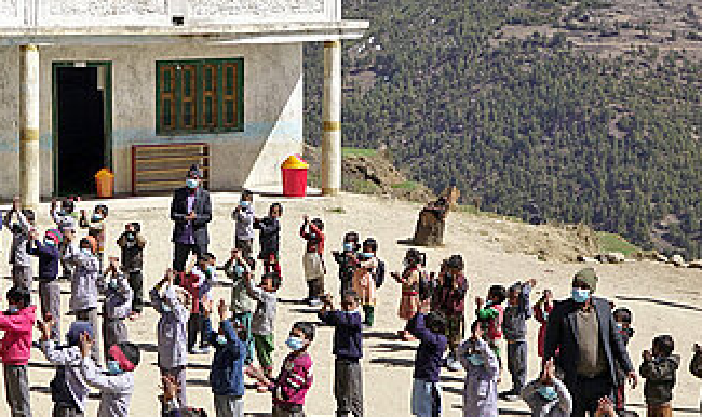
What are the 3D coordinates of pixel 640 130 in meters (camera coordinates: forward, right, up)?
(69.87, 14.24, 3.87)

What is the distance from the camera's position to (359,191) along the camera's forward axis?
32843mm

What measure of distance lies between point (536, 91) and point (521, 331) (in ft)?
201

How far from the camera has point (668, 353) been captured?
12606 mm

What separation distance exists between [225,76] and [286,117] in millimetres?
1481

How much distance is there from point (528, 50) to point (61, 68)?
57.4 meters

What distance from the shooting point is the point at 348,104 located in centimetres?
7766

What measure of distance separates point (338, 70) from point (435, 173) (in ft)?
142

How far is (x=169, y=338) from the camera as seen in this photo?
12867 mm

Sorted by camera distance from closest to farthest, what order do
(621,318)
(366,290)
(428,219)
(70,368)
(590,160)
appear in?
1. (70,368)
2. (621,318)
3. (366,290)
4. (428,219)
5. (590,160)

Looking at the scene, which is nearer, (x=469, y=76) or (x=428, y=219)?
(x=428, y=219)

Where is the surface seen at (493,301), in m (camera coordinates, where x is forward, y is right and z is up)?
(13.81, 1.38, -0.90)

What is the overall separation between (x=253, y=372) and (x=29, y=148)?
43.0ft

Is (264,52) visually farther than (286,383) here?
Yes

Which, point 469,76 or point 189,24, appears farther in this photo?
point 469,76

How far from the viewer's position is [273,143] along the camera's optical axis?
87.6 feet

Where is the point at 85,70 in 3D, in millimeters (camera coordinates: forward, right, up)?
(25813, -4956, 2575)

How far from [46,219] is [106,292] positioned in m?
10.1

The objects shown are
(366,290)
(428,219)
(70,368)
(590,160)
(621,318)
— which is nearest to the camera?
(70,368)

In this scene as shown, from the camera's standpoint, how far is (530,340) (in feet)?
58.1

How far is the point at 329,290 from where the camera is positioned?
1953cm

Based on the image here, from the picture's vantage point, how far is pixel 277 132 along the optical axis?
87.6 ft

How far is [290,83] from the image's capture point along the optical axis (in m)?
26.6
